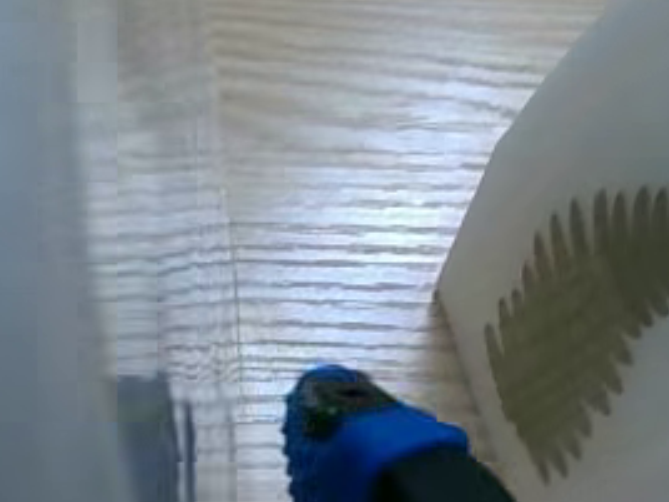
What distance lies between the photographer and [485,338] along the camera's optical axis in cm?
16.9

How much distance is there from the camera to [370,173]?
0.661 ft

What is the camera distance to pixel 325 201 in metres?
0.20

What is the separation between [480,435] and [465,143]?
0.207 ft

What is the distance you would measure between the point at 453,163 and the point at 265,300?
50 millimetres

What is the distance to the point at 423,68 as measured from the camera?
21.5 cm

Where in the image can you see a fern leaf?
(597, 303)

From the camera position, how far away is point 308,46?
8.45 inches

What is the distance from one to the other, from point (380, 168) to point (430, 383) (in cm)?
4.7

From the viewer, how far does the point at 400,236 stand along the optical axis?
0.20 meters

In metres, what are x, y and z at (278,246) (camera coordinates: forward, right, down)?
(0.192, -0.011, -0.001)

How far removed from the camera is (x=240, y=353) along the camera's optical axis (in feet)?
0.59

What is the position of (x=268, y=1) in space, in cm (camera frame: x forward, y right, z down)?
(21.9, -1.5, -5.3)

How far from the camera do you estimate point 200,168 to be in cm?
19.0
